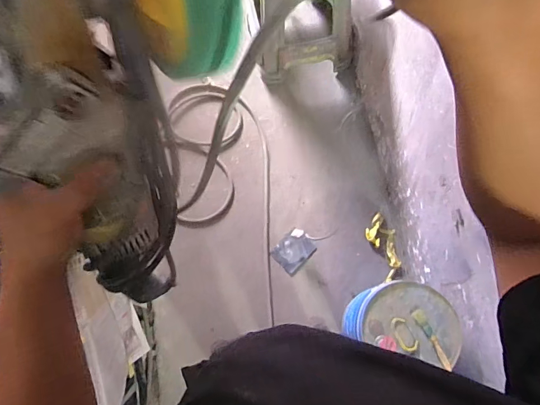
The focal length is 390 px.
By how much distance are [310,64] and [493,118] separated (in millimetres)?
1454

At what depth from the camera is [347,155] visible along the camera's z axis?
151.3 centimetres

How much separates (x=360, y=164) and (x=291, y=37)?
67.3 cm

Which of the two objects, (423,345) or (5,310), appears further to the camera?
(423,345)

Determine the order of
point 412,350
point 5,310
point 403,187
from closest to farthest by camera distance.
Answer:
point 5,310
point 412,350
point 403,187

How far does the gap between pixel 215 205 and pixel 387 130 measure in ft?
2.307

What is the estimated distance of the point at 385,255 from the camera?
1.482 metres

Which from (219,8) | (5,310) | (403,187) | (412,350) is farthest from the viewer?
(403,187)

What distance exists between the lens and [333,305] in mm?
1434

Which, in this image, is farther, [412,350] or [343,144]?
[343,144]

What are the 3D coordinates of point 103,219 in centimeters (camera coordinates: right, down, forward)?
(-14.1, 1.4, 33.3)

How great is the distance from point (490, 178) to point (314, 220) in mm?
1234

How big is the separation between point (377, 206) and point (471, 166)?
126.8 cm

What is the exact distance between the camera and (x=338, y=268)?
1472 millimetres

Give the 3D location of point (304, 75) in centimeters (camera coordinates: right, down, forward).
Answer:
(14.1, -52.4, 162.4)

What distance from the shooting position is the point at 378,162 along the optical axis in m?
1.595

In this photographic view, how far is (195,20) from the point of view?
9.12 inches

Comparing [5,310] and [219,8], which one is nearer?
[219,8]

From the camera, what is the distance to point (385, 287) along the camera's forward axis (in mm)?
1118

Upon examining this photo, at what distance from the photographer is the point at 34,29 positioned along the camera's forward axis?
0.698 feet

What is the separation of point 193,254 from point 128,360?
0.411 m

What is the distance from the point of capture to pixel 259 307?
1438 millimetres

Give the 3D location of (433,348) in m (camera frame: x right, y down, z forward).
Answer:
(0.436, 0.387, 1.047)
